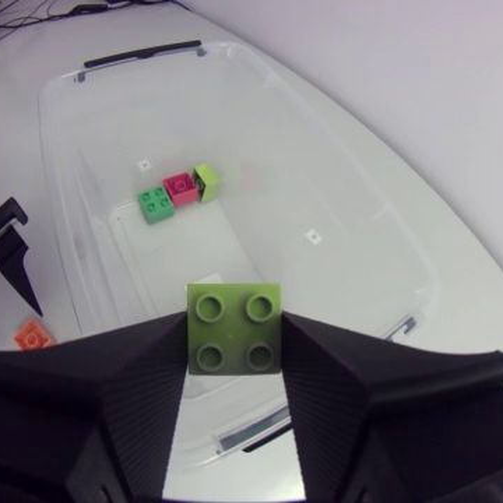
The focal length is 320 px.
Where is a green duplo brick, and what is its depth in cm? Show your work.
Position in the image: (206, 179)
Edges: (201, 165), (212, 198)
Size in pixels = sqrt((212 - 201)^2 + (198 - 165)^2) = 35 px
Real size: about 4.0 cm
Distance from the camera = focal length * real size / size in pixels = 320 * 4.0 / 35 = 36.6 cm
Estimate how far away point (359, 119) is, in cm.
53.7
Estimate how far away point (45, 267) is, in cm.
30.4
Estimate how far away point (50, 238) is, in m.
0.32
